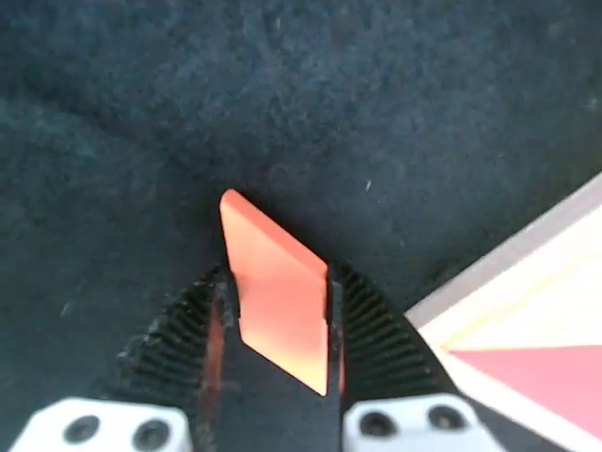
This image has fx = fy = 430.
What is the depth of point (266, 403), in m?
0.159
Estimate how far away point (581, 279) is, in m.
0.113
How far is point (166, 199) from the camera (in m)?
0.107
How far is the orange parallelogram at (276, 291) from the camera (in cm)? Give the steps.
True size: about 2.5 cm
Endpoints: (239, 298), (327, 283)
Apparent size = sqrt((327 - 239)^2 + (298 - 283)^2) = 89 px
Distance = focal length * true size / apparent size = 430 * 2.5 / 89 = 12.1 cm
